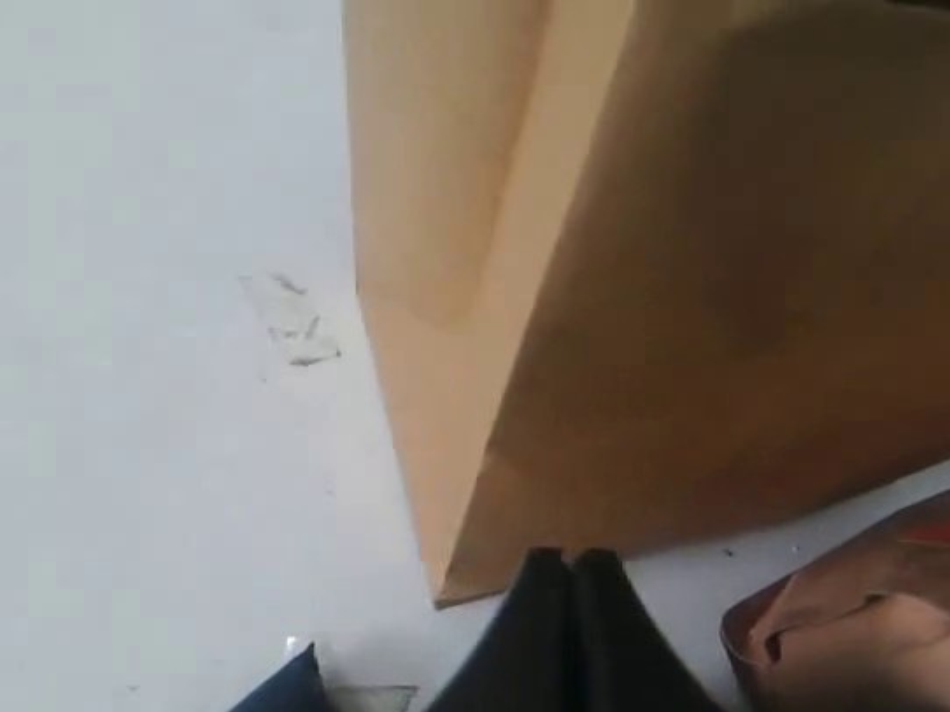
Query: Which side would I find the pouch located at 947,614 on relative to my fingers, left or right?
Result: right
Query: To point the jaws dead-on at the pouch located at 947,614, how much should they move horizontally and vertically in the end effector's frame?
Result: right: 0.096 m, down: 0.060 m
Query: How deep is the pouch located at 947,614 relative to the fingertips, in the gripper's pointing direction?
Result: 0.085 m
